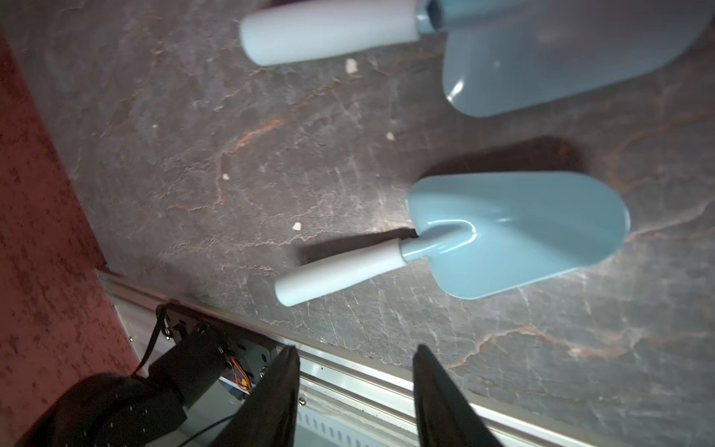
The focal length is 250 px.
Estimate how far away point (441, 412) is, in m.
0.066
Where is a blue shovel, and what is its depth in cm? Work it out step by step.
Location: (507, 228)
Edge pixels: (448, 175), (454, 296)
Apparent size = √((454 - 448)² + (296 - 175)²) = 121 px
Physical size ≈ 7.0 cm
Distance from the camera = focal length · physical size / apparent size = 250 · 7.0 / 121 = 14.5 cm
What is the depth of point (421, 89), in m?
0.134
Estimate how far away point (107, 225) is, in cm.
36.3
